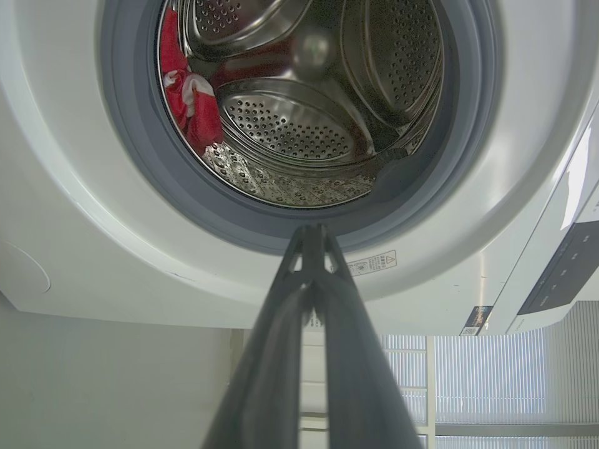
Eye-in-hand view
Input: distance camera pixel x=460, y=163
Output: It's 287 millimeters away.
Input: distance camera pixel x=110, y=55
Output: It's 265 millimeters away.
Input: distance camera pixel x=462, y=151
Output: It's 278 millimeters away.
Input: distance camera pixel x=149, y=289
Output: It's 422 millimeters away.
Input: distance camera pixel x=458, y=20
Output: It's 220 millimeters away.
